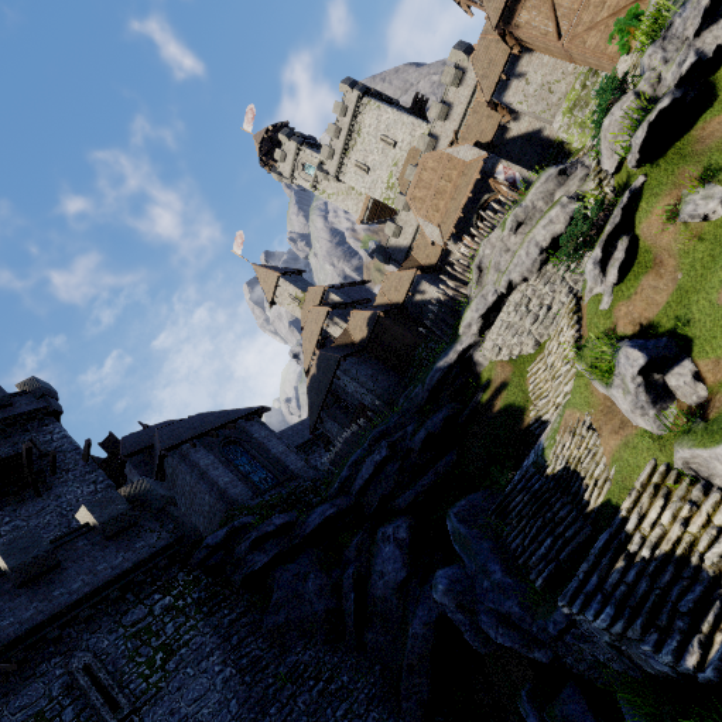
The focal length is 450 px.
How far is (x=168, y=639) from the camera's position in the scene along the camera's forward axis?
16.7 meters

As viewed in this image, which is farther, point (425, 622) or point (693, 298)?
point (425, 622)

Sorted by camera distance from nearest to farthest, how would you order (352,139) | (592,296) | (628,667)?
(628,667) → (592,296) → (352,139)

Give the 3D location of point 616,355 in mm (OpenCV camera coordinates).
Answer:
(6368, -142, 10945)

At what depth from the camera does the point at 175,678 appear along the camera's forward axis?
15.7 m

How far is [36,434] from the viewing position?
2879 cm

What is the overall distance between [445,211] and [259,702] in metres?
28.2

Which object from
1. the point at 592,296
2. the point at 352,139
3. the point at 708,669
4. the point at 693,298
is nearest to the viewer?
the point at 708,669

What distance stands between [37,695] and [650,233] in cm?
2282

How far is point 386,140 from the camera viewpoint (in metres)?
53.2

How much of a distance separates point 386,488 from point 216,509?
27.6 feet

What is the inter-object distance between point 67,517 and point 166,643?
12358 mm

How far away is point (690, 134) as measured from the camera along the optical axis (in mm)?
11930

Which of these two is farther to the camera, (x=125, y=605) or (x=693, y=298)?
(x=125, y=605)

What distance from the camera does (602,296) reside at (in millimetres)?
13634

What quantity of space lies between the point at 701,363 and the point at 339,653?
1602 centimetres

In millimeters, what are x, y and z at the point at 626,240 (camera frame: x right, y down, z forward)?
(7623, -3433, 12630)

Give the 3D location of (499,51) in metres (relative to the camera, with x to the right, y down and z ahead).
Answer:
(8.30, -18.36, 26.64)

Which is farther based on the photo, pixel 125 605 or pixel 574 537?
pixel 125 605

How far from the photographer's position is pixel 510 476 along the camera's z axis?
704 inches

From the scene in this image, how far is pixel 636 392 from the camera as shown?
10.5m

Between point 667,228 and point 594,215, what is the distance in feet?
6.65

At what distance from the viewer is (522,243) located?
66.4 ft
